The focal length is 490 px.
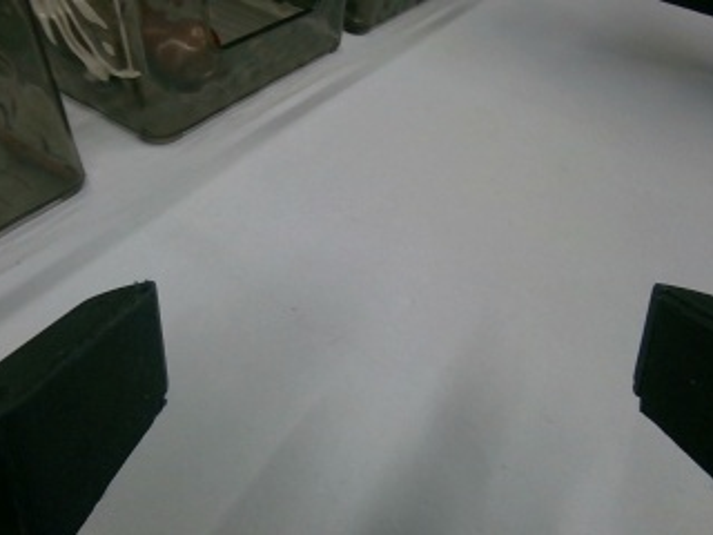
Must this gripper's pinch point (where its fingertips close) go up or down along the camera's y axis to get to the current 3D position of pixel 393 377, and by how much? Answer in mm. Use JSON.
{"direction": "down", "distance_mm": 27}

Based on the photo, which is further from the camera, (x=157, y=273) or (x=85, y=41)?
(x=85, y=41)

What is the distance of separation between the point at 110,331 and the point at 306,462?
0.079 metres

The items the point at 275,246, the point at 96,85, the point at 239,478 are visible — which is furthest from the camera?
the point at 96,85

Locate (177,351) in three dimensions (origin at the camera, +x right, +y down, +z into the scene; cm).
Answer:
(-5.5, 2.6, 14.8)

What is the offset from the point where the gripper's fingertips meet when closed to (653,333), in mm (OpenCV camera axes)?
(37, 3, -38)

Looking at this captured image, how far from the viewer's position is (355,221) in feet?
0.649

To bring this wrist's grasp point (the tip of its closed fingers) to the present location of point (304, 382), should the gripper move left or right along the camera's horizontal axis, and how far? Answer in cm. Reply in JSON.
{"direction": "left", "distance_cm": 2.6}

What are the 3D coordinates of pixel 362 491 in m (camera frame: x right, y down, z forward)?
(0.001, 0.060, 0.129)

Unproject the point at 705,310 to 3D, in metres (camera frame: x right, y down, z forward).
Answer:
(0.051, 0.006, 0.070)

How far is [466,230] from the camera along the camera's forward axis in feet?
0.670

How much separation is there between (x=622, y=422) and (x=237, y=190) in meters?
0.164

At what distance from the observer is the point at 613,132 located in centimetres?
28.1

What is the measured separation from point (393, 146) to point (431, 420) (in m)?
0.141

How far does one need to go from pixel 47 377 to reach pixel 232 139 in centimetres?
18.1

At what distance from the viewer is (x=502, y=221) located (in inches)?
8.35

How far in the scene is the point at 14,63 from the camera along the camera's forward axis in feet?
0.473

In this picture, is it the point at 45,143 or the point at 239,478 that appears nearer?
the point at 239,478

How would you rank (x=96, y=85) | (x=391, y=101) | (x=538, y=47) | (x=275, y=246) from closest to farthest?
(x=275, y=246), (x=96, y=85), (x=391, y=101), (x=538, y=47)

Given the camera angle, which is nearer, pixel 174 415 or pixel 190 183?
pixel 174 415

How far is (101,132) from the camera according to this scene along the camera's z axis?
8.37 inches

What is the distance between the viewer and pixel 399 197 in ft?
0.698

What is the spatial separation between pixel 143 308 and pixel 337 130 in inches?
7.02

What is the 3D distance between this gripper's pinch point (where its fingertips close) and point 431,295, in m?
0.066

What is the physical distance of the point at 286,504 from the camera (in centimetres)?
12.4

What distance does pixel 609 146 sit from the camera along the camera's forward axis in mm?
270

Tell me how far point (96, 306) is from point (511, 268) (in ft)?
0.513
